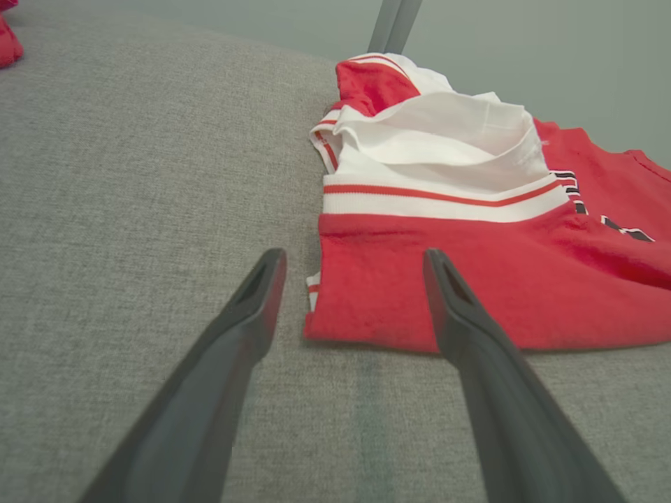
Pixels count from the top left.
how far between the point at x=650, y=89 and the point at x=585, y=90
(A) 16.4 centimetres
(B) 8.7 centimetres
(A)
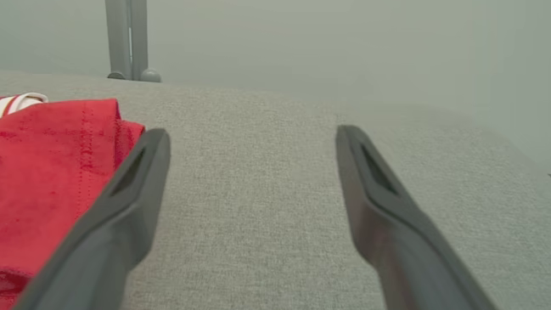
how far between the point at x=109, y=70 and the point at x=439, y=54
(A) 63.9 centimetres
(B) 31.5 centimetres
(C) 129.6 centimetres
(A)
